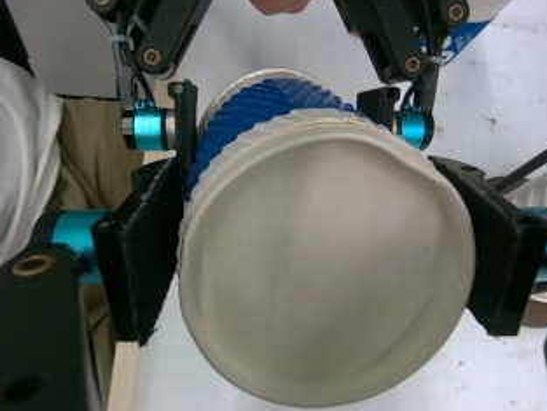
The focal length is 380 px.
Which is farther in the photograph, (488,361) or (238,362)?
(488,361)

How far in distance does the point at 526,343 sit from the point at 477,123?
16.9 cm

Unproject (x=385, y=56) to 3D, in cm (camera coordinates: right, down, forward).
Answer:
(3.9, -5.1, 13.1)

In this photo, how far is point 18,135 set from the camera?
31.2 centimetres

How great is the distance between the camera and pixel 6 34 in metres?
0.42

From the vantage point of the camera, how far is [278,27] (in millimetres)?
324

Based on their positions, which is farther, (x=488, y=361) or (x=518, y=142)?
(x=518, y=142)

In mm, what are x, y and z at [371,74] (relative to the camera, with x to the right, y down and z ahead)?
(81, -109, 316)

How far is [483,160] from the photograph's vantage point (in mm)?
297

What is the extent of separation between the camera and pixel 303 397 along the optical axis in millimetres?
91

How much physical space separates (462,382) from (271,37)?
0.952 ft

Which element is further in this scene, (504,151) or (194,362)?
(504,151)

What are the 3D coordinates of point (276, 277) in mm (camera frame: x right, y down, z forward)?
(1, 15, 81)

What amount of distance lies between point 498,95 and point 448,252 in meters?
0.31

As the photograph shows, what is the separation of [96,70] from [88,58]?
0.05 m

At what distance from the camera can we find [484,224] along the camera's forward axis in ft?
0.26

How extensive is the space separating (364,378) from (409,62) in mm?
100

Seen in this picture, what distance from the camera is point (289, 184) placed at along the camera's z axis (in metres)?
0.07

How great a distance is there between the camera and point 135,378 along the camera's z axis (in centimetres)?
21.6

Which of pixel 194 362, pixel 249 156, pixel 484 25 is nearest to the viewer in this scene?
pixel 249 156

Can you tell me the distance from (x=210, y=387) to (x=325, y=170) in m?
0.19

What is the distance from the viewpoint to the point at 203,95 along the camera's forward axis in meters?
0.29

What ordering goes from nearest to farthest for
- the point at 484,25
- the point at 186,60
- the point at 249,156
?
the point at 249,156
the point at 484,25
the point at 186,60
